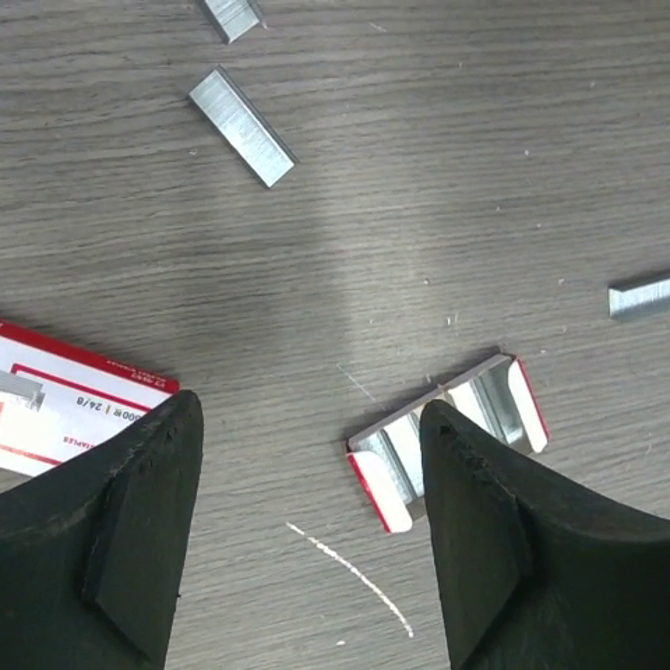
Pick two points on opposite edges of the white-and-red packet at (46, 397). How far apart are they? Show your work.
True size ≈ 4.1 cm
Edge pixels: (20, 472), (65, 344)
Size in the image = √((65 - 20)² + (472 - 344)²) = 136 px
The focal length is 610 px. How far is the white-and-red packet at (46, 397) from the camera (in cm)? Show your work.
Distance from the camera = focal length × true size / size in the image = 610 × 4.1 / 136 = 18.4 cm
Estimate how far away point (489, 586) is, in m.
0.088
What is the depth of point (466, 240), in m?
0.210
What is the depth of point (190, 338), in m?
0.196
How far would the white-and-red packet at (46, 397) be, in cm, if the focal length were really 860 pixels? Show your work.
Distance from the camera = focal length × true size / size in the image = 860 × 4.1 / 136 = 25.9 cm
